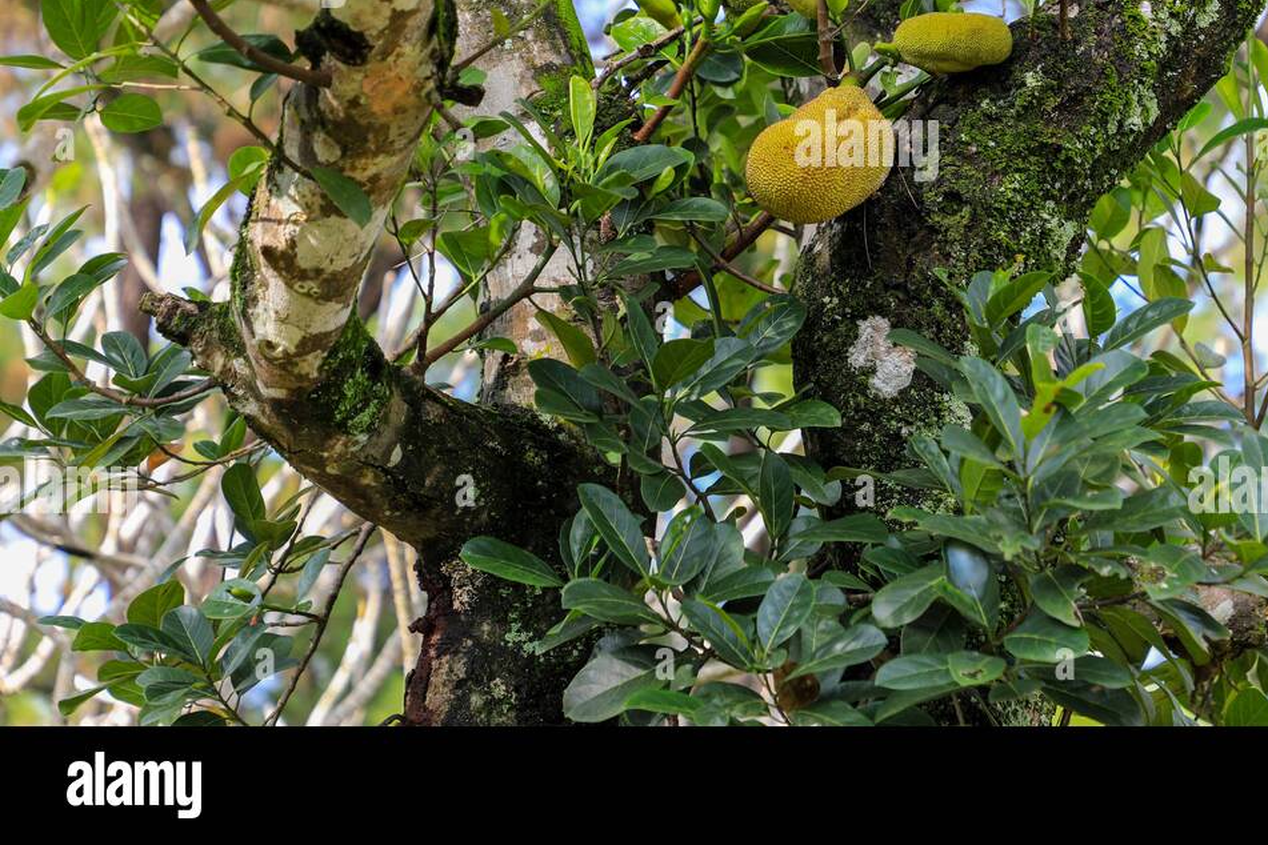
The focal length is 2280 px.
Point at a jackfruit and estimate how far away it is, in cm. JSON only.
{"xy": [822, 157], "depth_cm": 299.3}
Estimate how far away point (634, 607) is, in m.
2.723
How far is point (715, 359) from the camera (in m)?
2.998
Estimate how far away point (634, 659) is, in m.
2.770
